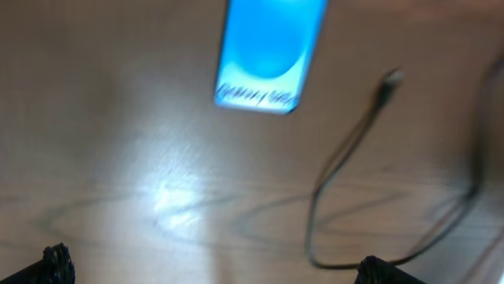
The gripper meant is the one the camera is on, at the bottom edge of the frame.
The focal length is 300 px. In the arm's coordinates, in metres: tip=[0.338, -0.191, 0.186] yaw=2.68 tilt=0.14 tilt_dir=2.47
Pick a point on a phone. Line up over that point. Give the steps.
Phone: pixel (272, 27)
Where the gripper would land: (182, 103)
Offset right in the picture ≈ 0.071 m
Offset up in the picture ≈ 0.062 m
Picture right, in the arm's axes = (cos(yaw), sin(yaw)) = (cos(2.68), sin(2.68)) = (-0.895, 0.445)
Picture up, in the arm's axes = (-sin(yaw), cos(yaw)) = (-0.445, -0.895)
Move = offset right × picture right + offset up × picture up = 0.071 × (-0.895, 0.445) + 0.062 × (-0.445, -0.895) = (-0.091, -0.024) m
Goal = tip + move = (0.338, -0.191) + (-0.091, -0.024) = (0.247, -0.215) m
Distance to move = √((-0.091)² + (-0.024)²) = 0.094 m
Lined up before moving (within 0.02 m)? 0.094 ≥ 0.02, so no
